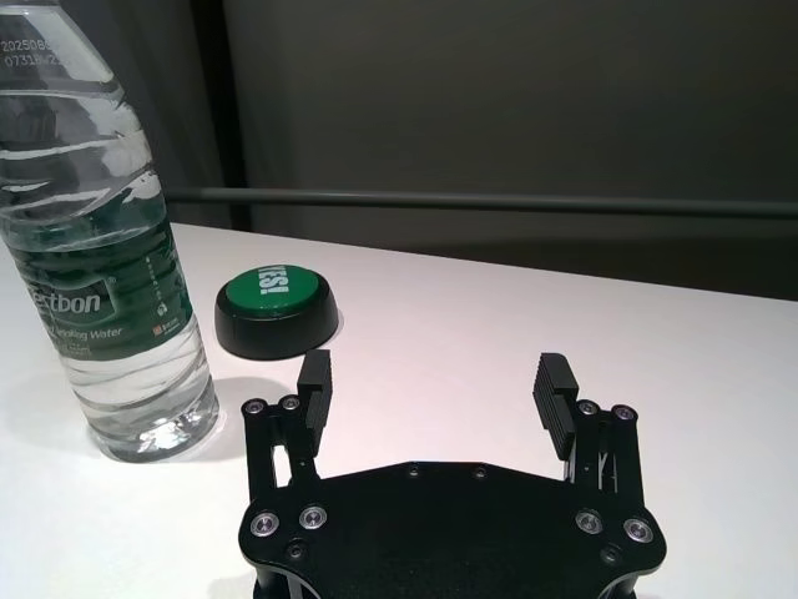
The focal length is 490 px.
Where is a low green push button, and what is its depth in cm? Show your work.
Pixel: (276, 308)
Edges: (215, 312), (337, 312)
Span in the image = 337 − 215 = 122 px
Real span ≈ 8.3 cm
Depth = focal length × real span / span in the image = 490 × 8.3 / 122 = 33.3 cm
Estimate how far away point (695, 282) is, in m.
0.948
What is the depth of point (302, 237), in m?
1.046
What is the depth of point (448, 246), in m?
1.004
